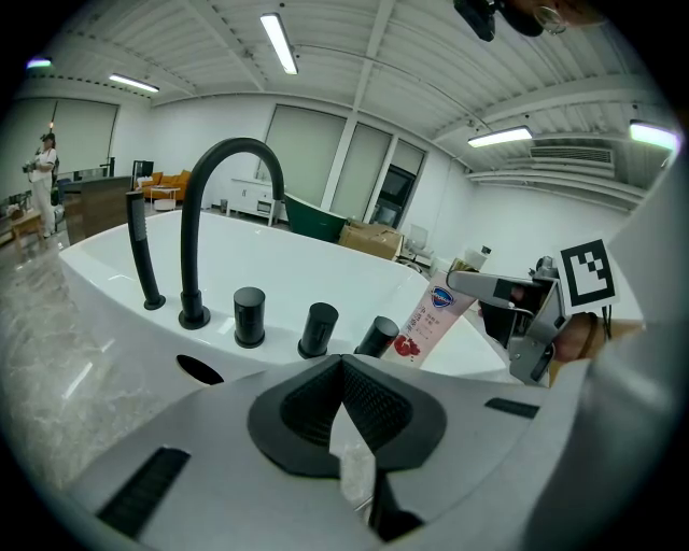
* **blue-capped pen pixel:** Not in this picture.
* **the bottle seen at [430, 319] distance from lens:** 0.22 m.
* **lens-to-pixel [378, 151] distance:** 2.91 m.
